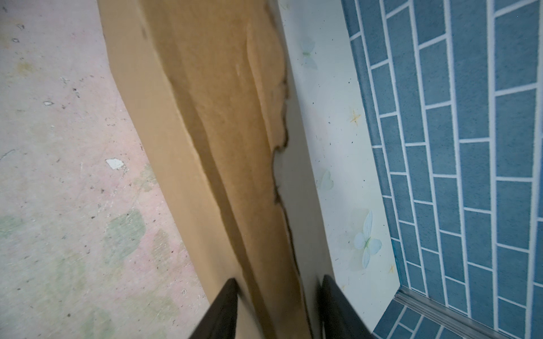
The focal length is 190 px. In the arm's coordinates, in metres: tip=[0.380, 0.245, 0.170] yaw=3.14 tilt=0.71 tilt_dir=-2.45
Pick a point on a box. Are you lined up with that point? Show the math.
Box: pixel (211, 117)
Going straight down, the gripper lands at: (274, 287)
Error right in the picture ≈ -0.032 m
Error up in the picture ≈ 0.070 m
Picture right, in the arm's axes = (cos(yaw), sin(yaw)) = (cos(3.14), sin(3.14)) = (-1.000, 0.002)
Picture up, in the arm's axes = (-sin(yaw), cos(yaw)) = (-0.002, -1.000)
Move = error right × picture right + error up × picture up = -0.032 × (-1.000, 0.002) + 0.070 × (-0.002, -1.000) = (0.032, -0.070) m
Goal = tip + move = (0.380, 0.245) + (0.032, -0.070) = (0.412, 0.175) m
Distance to move = √(0.032² + (-0.070)²) = 0.077 m
Lined up (within 0.02 m)? 0.077 ≥ 0.02, so no
